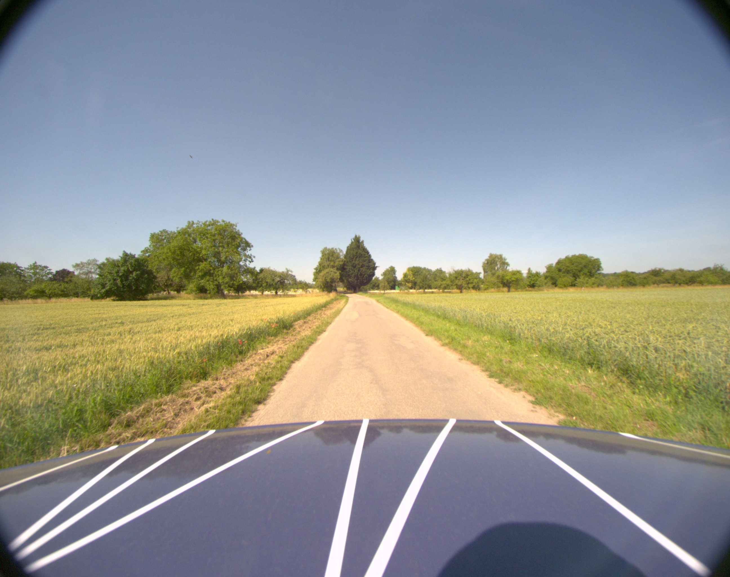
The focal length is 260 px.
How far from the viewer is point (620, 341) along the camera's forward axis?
17.9 ft

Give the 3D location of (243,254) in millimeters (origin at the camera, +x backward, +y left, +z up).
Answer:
(-46666, 22460, 6632)

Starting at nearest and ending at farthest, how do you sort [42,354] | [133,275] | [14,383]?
[14,383], [42,354], [133,275]

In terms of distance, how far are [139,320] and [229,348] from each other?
12.1 m

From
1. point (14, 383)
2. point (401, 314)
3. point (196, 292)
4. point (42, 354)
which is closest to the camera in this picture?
point (14, 383)

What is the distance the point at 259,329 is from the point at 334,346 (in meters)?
2.41

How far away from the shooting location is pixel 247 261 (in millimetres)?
52420

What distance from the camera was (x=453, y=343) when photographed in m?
7.49

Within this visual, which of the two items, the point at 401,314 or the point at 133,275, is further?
the point at 133,275

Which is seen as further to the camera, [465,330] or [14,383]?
[465,330]

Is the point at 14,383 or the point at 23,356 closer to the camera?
the point at 14,383

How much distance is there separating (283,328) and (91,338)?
6164 mm

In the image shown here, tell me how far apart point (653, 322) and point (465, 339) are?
7.22 m

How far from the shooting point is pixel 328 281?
50.9 m

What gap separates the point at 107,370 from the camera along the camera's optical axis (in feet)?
14.9

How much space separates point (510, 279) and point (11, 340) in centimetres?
5460

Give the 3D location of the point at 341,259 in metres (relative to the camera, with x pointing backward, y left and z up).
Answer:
(-77.20, 7.49, 9.69)

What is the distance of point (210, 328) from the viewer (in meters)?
9.55

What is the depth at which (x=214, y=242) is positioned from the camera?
1927 inches

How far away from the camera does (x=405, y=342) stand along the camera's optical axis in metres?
8.55

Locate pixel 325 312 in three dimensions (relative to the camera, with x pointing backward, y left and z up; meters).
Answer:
(-18.39, 2.94, -1.53)

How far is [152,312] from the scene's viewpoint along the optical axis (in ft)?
64.3

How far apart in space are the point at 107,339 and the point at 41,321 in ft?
35.2
